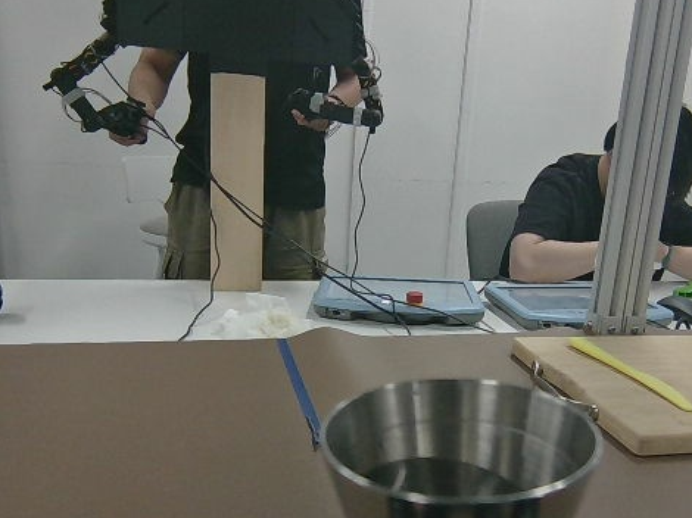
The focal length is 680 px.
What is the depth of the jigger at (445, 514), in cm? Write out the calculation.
Real span ≈ 6.6 cm
Opposite edges: (345, 514), (576, 514)
Span in pixels = 576 - 345 = 231 px
Distance = focal length · real span / span in pixels = 680 · 6.6 / 231 = 19.4 cm
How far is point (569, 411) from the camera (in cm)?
21.7
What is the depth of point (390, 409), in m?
0.233
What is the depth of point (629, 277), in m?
0.791
